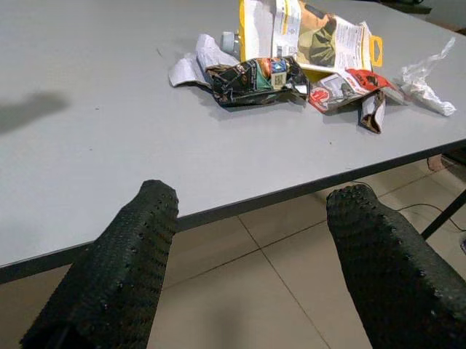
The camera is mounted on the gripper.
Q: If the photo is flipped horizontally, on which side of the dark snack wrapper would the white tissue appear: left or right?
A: Left
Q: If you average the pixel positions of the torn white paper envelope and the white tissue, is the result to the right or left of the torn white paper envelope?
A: Right
